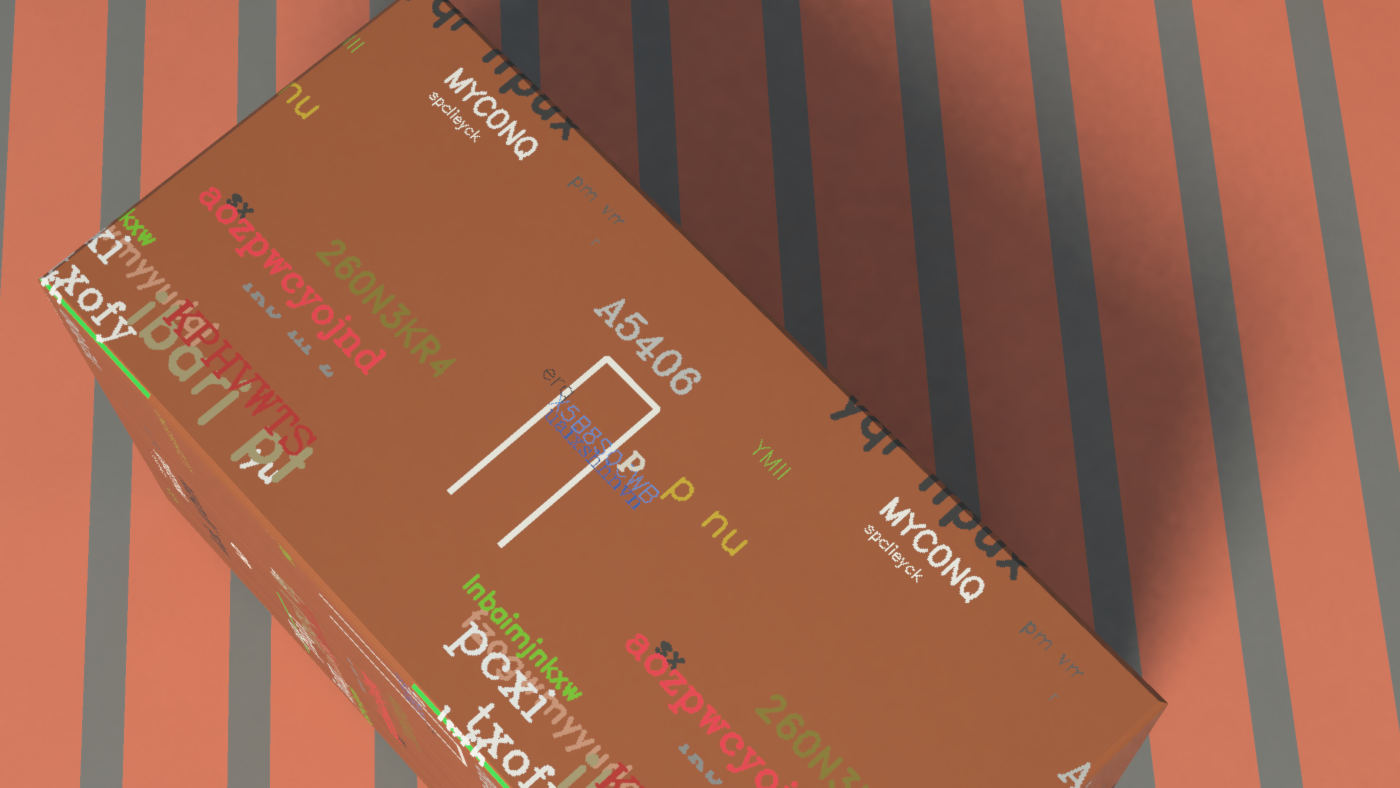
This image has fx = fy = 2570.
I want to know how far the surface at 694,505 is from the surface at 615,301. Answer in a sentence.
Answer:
The estimated distance from the surface at 615,301 to the surface at 694,505 is 1.0 in.
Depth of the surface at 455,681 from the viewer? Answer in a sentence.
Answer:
Relative to the camera, the surface at 455,681 sits at a depth of 10.5 in.
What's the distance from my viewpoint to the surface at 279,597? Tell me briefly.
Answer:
The scene depth at the surface at 279,597 is 12.6 in.
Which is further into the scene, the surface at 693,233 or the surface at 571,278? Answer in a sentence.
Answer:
In terms of distance to the camera, between the surface at 693,233 and the surface at 571,278 the larger belongs to the surface at 693,233.
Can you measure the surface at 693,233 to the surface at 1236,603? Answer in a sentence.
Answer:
The direct distance between the surface at 693,233 and the surface at 1236,603 works out to 3.6 in.
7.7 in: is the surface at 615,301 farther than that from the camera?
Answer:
yes
